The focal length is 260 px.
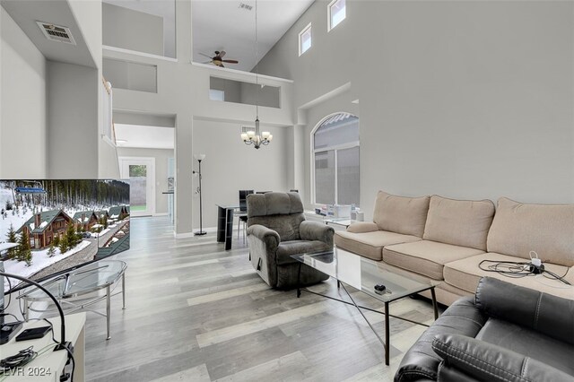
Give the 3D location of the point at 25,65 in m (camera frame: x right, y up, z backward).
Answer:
(-1.76, 0.85, -1.75)

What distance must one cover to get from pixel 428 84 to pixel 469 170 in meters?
1.28

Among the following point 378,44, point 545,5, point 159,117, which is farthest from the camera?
point 159,117

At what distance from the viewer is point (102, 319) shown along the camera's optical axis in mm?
2316

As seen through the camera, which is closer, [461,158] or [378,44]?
[461,158]

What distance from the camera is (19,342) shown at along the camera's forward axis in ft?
3.38

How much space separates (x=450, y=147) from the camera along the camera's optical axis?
324cm

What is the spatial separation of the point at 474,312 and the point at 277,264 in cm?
177

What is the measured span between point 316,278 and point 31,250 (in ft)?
7.85

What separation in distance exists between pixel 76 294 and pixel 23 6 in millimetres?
1785

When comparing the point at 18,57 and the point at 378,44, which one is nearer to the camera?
the point at 18,57

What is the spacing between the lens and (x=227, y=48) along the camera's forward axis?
7781 millimetres

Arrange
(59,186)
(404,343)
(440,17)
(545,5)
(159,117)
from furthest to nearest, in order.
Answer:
(159,117), (440,17), (545,5), (404,343), (59,186)

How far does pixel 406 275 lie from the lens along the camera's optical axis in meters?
2.17

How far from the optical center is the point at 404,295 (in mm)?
1776

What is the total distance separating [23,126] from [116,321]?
5.47 ft

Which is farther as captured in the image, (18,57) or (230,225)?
(230,225)

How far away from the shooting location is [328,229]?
10.2ft

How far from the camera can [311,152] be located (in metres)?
6.61

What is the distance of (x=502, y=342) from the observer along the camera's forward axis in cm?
123

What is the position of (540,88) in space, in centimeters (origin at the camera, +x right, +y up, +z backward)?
(242, 98, -248)

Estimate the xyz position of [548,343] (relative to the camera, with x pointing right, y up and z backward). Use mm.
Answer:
(1225, -716, -1217)

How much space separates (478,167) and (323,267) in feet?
7.11
